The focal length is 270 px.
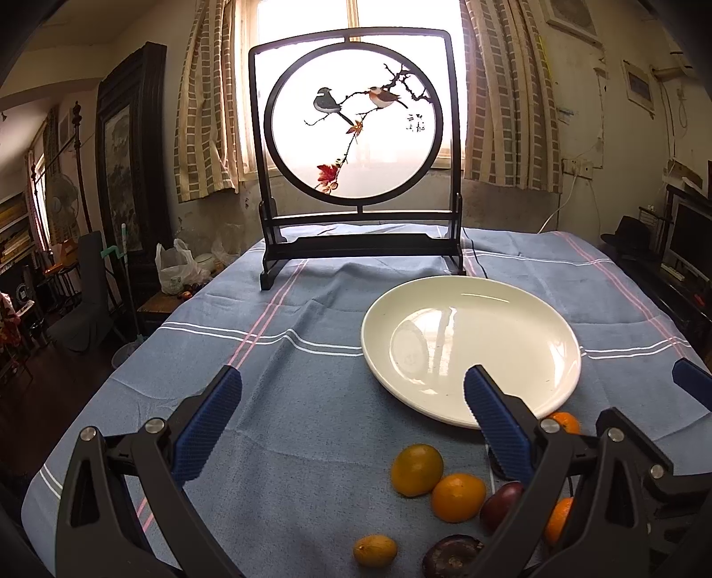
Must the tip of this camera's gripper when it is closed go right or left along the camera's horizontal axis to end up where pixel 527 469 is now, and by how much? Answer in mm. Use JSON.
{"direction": "right", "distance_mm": 51}

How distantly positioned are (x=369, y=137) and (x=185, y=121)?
958 mm

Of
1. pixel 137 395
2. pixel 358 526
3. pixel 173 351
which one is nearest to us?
pixel 358 526

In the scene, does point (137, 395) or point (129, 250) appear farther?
point (129, 250)

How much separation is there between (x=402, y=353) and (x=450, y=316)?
97 mm

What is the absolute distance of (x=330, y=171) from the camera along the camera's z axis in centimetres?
43.2

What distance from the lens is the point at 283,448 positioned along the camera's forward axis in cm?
20.0

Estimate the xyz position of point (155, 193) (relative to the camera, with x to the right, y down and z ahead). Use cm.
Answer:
(-104.9, -53.2, 111.7)

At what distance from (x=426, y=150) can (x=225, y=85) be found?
1105mm

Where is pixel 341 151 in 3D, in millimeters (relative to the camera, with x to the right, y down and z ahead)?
(-18, -235, 415)

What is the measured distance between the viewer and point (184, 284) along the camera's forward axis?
1.063 m

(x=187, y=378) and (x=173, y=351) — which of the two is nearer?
(x=187, y=378)

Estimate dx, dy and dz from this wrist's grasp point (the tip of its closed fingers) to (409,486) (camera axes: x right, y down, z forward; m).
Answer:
(0.039, 0.097, 0.018)

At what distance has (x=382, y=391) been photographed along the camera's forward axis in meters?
0.255

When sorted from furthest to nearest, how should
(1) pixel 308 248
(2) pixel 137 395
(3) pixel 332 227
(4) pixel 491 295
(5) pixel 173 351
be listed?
(3) pixel 332 227
(1) pixel 308 248
(4) pixel 491 295
(5) pixel 173 351
(2) pixel 137 395

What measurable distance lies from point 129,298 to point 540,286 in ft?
6.359

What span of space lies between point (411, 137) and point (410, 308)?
287 millimetres

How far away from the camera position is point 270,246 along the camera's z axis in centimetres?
49.1

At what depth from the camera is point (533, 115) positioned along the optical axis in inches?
27.02

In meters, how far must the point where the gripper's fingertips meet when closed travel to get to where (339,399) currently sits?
0.138

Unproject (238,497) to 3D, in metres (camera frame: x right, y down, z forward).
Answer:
(-0.088, 0.159, 0.154)

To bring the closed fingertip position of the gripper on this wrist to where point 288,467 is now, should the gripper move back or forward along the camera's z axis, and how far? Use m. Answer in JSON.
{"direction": "forward", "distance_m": 0.054}

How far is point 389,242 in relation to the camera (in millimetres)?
485

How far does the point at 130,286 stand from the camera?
126.1cm

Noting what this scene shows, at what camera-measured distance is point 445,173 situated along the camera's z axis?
3.349 ft

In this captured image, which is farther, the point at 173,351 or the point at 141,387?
the point at 173,351

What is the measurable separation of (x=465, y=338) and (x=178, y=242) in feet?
3.888
